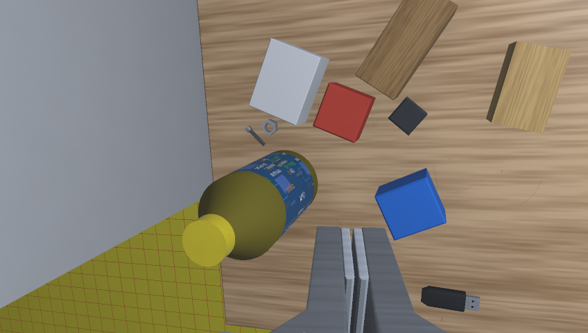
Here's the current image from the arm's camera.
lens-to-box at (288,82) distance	37.0 centimeters
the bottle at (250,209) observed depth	29.4 centimeters
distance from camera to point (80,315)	136.6 centimeters
